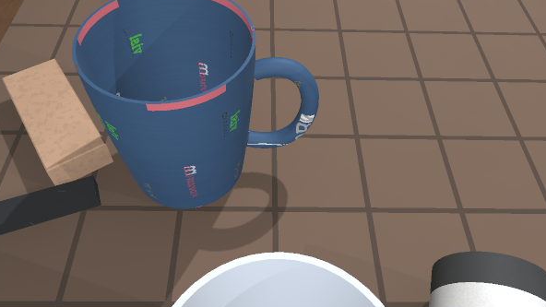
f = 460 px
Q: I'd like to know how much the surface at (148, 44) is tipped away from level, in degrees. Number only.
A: 86
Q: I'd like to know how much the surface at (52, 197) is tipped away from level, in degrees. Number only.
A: 0
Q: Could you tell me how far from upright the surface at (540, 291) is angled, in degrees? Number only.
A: 64
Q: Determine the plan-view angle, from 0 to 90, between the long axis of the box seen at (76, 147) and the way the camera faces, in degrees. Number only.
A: 38
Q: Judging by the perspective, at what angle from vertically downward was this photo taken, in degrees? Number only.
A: 36
